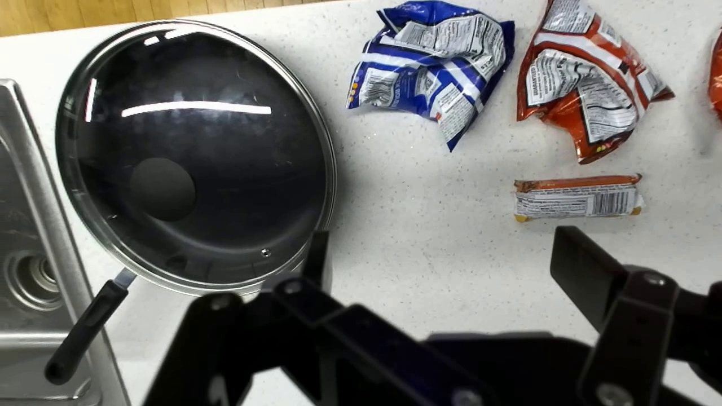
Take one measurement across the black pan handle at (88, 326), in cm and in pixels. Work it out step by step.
Real span ≈ 15.6 cm
Edges: (50, 382), (129, 269)
Span in the image = √((129 - 50)² + (382 - 269)²) = 138 px
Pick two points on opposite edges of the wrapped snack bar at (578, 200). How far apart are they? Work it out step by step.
Real span ≈ 4.1 cm
Edges: (577, 178), (579, 217)
Span in the image = √((579 - 577)² + (217 - 178)²) = 39 px
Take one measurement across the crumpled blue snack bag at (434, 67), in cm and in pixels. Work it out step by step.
Real span ≈ 12.6 cm
Edges: (367, 41), (492, 90)
Span in the image = √((492 - 367)² + (90 - 41)²) = 134 px
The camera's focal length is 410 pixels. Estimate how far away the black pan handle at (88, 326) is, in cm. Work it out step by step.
Distance = focal length × real span / span in the image = 410 × 15.6 / 138 = 46.3 cm
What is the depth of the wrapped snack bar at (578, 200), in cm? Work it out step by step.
Distance = focal length × real span / span in the image = 410 × 4.1 / 39 = 43.1 cm
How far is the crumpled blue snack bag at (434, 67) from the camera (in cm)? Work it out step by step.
Distance = focal length × real span / span in the image = 410 × 12.6 / 134 = 38.6 cm
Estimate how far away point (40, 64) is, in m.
0.452
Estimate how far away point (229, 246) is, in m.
0.496
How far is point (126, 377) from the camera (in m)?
0.585
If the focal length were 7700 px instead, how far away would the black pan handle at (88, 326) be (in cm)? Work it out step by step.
Distance = focal length × real span / span in the image = 7700 × 15.6 / 138 = 870.4 cm
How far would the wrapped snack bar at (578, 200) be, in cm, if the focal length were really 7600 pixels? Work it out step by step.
Distance = focal length × real span / span in the image = 7600 × 4.1 / 39 = 799.0 cm
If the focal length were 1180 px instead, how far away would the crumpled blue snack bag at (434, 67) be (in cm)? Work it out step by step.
Distance = focal length × real span / span in the image = 1180 × 12.6 / 134 = 111.0 cm
